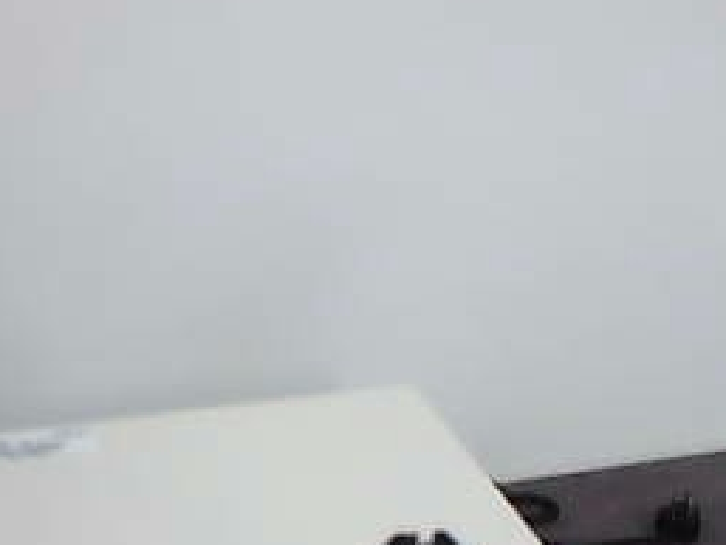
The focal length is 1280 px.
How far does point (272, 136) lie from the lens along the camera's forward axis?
2.732 ft

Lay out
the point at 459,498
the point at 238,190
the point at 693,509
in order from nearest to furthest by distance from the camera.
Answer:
the point at 459,498 → the point at 238,190 → the point at 693,509

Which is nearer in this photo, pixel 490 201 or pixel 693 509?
pixel 490 201

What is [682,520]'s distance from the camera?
0.96m

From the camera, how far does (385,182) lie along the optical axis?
0.87m

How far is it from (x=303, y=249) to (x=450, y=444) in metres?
0.24

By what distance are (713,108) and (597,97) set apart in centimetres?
10.1

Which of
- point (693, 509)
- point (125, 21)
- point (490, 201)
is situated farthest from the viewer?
point (693, 509)

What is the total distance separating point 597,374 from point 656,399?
0.224 feet

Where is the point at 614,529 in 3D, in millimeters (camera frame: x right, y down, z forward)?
(192, 197, 966)

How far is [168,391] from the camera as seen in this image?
2.892 feet

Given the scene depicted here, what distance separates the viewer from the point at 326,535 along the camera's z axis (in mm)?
593

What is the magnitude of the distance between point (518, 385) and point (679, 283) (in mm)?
151

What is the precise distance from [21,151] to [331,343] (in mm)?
255

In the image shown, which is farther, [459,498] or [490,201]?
[490,201]

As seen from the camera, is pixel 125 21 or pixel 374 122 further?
pixel 374 122

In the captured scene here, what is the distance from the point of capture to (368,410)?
0.70m

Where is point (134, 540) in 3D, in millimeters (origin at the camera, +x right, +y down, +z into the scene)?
(-104, 122, 584)

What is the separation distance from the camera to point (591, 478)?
3.374ft

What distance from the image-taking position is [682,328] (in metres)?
1.02

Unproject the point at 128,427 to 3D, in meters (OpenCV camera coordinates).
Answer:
(-0.122, 0.081, 0.672)

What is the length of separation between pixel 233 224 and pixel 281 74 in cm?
10.4

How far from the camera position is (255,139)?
829 mm
